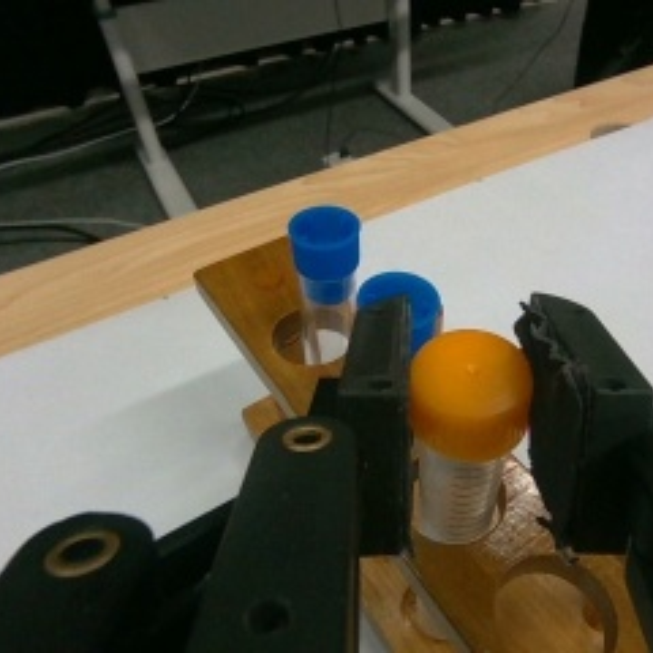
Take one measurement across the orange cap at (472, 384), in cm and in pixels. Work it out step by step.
Actual span ≈ 2.0 cm
Endpoints: (472, 330), (472, 461)
Span in the image = 461 - 330 = 131 px
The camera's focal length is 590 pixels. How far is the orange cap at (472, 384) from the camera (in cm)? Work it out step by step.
Depth = focal length * actual span / span in the image = 590 * 2.0 / 131 = 9.0 cm
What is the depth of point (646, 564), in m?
0.07
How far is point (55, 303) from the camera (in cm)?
32.6
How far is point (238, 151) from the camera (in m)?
1.62
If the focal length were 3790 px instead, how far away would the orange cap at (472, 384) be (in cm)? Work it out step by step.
Depth = focal length * actual span / span in the image = 3790 * 2.0 / 131 = 57.9 cm
